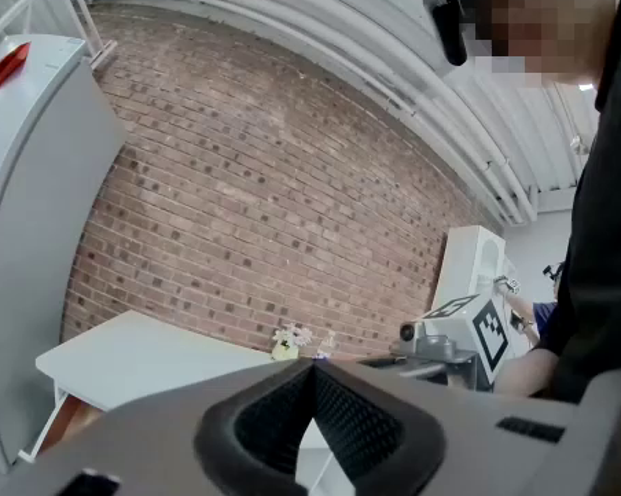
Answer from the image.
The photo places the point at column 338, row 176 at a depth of 122.3 centimeters.
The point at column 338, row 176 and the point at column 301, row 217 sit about 36.3 centimeters from each other.
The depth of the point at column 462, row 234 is 142.7 centimeters.
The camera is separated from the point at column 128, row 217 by 79.1 centimeters.
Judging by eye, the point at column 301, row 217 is 111.8 centimeters from the camera.
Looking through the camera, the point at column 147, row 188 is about 82.9 centimeters away.
